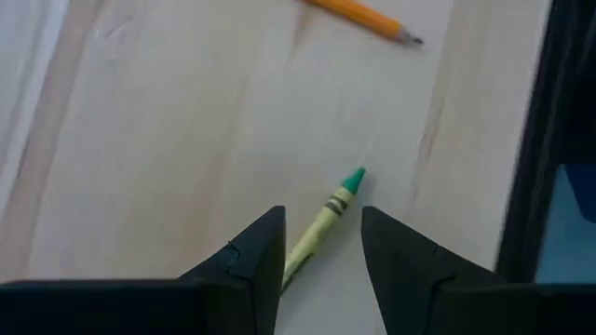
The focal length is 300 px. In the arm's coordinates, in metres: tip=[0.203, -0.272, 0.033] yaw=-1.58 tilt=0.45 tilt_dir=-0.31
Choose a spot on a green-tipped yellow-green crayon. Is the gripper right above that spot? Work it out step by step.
Green-tipped yellow-green crayon: pixel (326, 219)
Going straight down, the gripper lands at: (313, 216)
Error right in the image: about 0.005 m
Error up in the image: about -0.002 m
Image right, in the arm's axes = (cos(yaw), sin(yaw)) = (cos(-1.58), sin(-1.58)) = (-0.009, -1.000)
Image up, in the arm's axes = (-sin(yaw), cos(yaw)) = (1.000, -0.009)
Move = error right * image right + error up * image up = 0.005 * (-0.009, -1.000) + (-0.002) * (1.000, -0.009) = (-0.002, -0.005) m
Target = tip + move = (0.203, -0.272) + (-0.002, -0.005) = (0.201, -0.277) m
Distance to move = sqrt((-0.002)^2 + (-0.005)^2) = 0.005 m
Lined up (within 0.02 m)? 0.005 < 0.02, so yes
